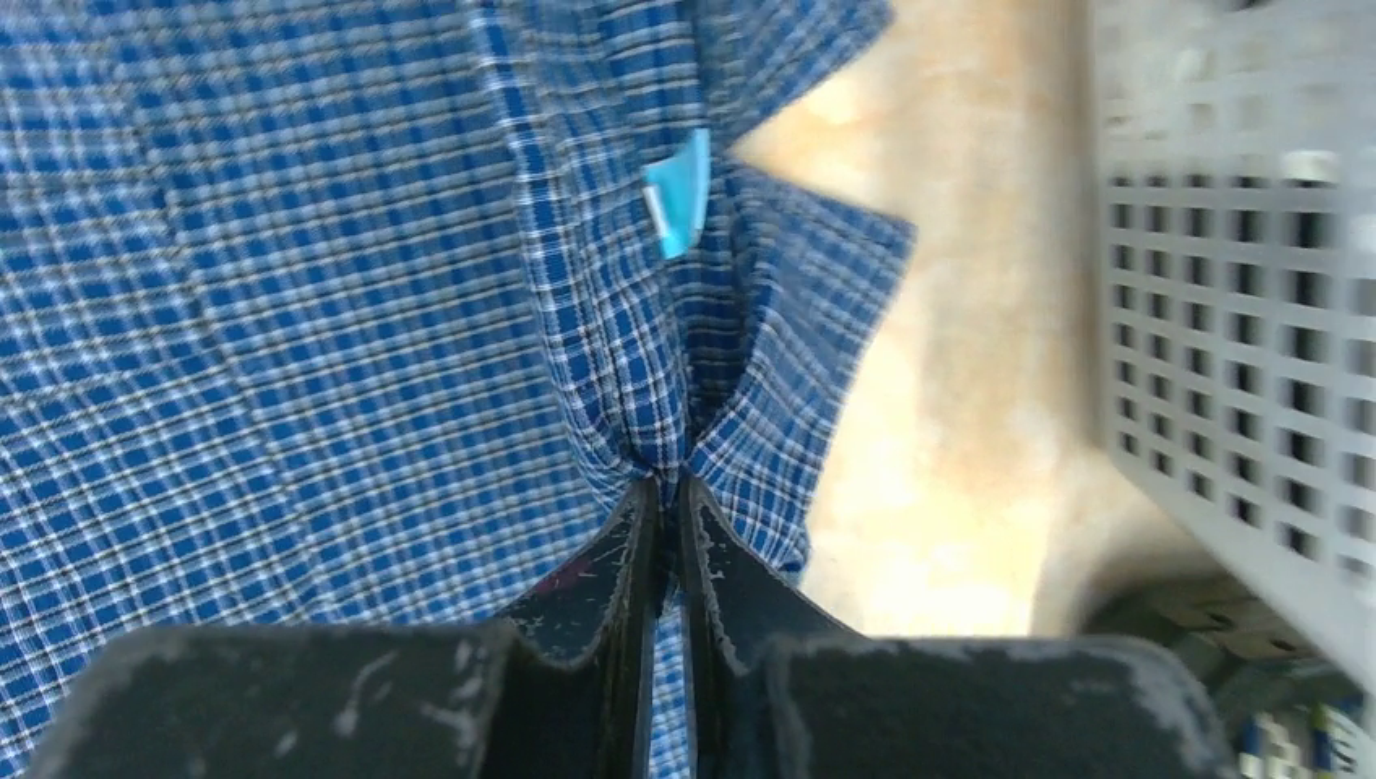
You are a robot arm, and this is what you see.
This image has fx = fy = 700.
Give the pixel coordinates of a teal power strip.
This photo doesn't show any teal power strip.
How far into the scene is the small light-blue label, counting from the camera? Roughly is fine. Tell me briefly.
It's roughly 16 cm from the lens.
